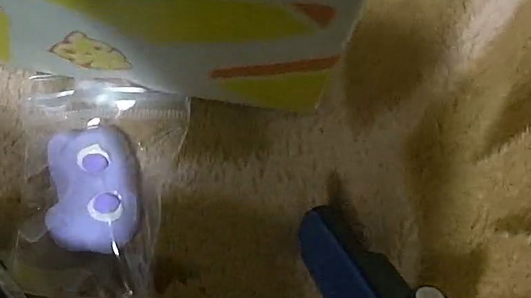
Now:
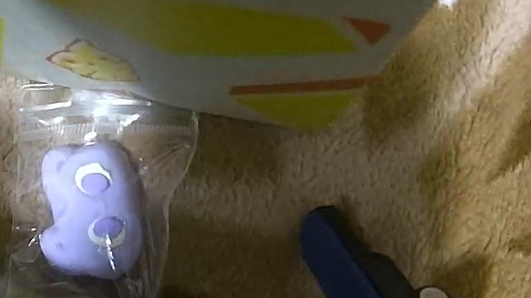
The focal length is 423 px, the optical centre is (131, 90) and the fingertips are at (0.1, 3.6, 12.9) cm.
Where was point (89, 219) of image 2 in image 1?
[89, 196]
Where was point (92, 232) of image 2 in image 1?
[92, 208]
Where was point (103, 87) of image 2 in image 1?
[102, 76]
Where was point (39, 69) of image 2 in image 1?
[44, 61]
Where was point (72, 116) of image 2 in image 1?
[75, 103]
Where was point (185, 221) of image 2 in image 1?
[177, 198]
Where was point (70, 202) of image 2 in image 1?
[72, 181]
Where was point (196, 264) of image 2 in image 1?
[188, 238]
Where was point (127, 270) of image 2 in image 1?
[124, 244]
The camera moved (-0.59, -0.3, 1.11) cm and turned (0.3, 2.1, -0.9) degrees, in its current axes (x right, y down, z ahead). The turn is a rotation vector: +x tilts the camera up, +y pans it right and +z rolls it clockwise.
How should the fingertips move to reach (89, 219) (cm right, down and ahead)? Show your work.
In image 1: (89, 196)
Lens distortion: small
Without the rotation = (89, 196) rotated by (-0.3, -2.1, 0.9) degrees = (72, 198)
Shift in y = 198 - 219 = -21 px
Pixels from centre = 198 - 90 = 108 px
Depth = (focal length * move down - pixels from centre * move ahead) / shift = (423 * (-0.3) - 108 * 1.11) / (-21) = (-126.9 - 119.88) / (-21) = -246.78 / (-21) = 11.8 cm
Right of the camera = (x - centre x) * depth / focal length = (89 - 131) * 11.8 / 423 = -1.2 cm
Down from the camera = (y - centre y) * depth / focal length = (219 - 90) * 11.8 / 423 = 3.6 cm
Offset = (right, down, depth) - fingertips = (-1.2, 3.6, 11.8) - (0.1, 3.6, 12.9) = (-1.3, 0.0, -1.1) cm
Between the fingers? yes
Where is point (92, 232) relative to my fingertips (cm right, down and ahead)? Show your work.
In image 1: (92, 208)
Lens distortion: small
Without the rotation = (92, 208) rotated by (-0.3, -2.1, 0.9) degrees = (74, 210)
Shift in y = 210 - 232 = -22 px
Pixels from centre = 210 - 90 = 120 px
Depth = (focal length * move down - pixels from centre * move ahead) / shift = (423 * (-0.3) - 120 * 1.11) / (-22) = (-126.9 - 133.2) / (-22) = -260.1 / (-22) = 11.8 cm
Right of the camera = (x - centre x) * depth / focal length = (92 - 131) * 11.8 / 423 = -1.1 cm
Down from the camera = (y - centre y) * depth / focal length = (232 - 90) * 11.8 / 423 = 4.0 cm
Offset = (right, down, depth) - fingertips = (-1.1, 4.0, 11.8) - (0.1, 3.6, 12.9) = (-1.2, 0.4, -1.1) cm
Between the fingers? yes
